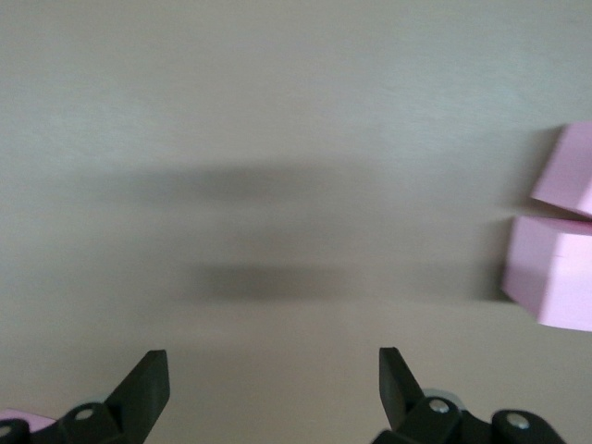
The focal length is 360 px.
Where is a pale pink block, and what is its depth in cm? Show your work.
Location: (548, 277)
Edge pixels: (545, 323), (556, 219)
Apparent span = sqrt((556 - 545)^2 + (323 - 219)^2) = 105 px
Physical span: about 7.3 cm
Depth = focal length * physical span / apparent span = 360 * 7.3 / 105 = 25.0 cm
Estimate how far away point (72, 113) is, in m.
0.305
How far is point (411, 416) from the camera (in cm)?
10.0
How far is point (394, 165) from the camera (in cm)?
28.0
